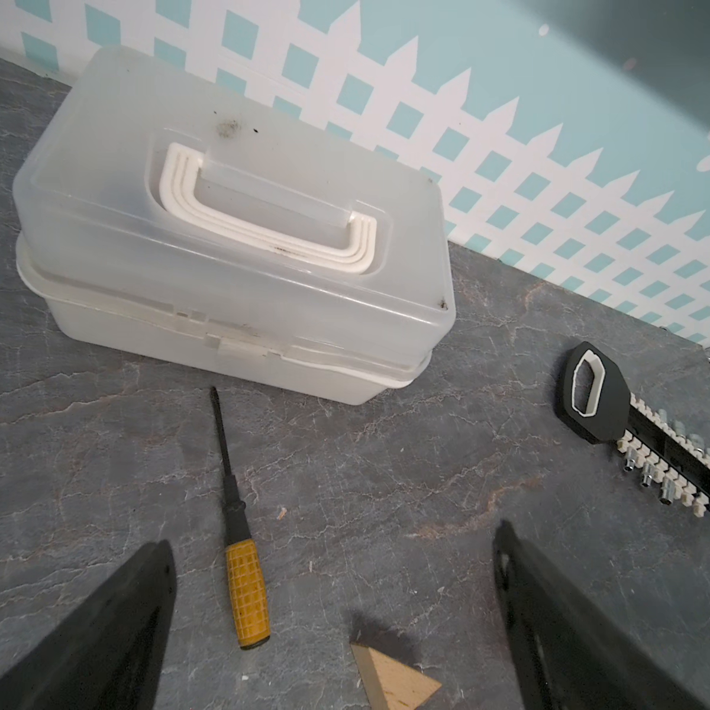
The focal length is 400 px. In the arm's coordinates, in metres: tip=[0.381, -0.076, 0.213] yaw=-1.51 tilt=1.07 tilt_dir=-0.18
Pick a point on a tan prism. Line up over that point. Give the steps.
Tan prism: pixel (393, 679)
Going straight down, the gripper lands at: (207, 592)
Error right in the picture ~ 0.117 m
Error up in the picture ~ -0.044 m
Picture right, in the arm's axes = (cos(yaw), sin(yaw)) = (cos(-1.51), sin(-1.51)) = (0.061, -0.998)
Picture up, in the arm's axes = (-sin(yaw), cos(yaw)) = (0.998, 0.061)
Move = error right * picture right + error up * picture up = 0.117 * (0.061, -0.998) + (-0.044) * (0.998, 0.061) = (-0.037, -0.119) m
Goal = tip + move = (0.381, -0.076) + (-0.037, -0.119) = (0.344, -0.195) m
Distance to move = sqrt((-0.037)**2 + (-0.119)**2) = 0.125 m
Lined up already (within 0.02 m)? 0.125 >= 0.02, so no
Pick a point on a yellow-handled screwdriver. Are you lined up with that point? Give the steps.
Yellow-handled screwdriver: pixel (242, 584)
Going straight down, the gripper lands at: (207, 592)
Error right in the picture ~ 0.018 m
Error up in the picture ~ 0.003 m
Picture right, in the arm's axes = (cos(yaw), sin(yaw)) = (cos(-1.51), sin(-1.51)) = (0.061, -0.998)
Picture up, in the arm's axes = (-sin(yaw), cos(yaw)) = (0.998, 0.061)
Move = error right * picture right + error up * picture up = 0.018 * (0.061, -0.998) + 0.003 * (0.998, 0.061) = (0.004, -0.018) m
Goal = tip + move = (0.381, -0.076) + (0.004, -0.018) = (0.385, -0.094) m
Distance to move = sqrt(0.004**2 + (-0.018)**2) = 0.018 m
Lined up (within 0.02 m)? 0.018 < 0.02, so yes
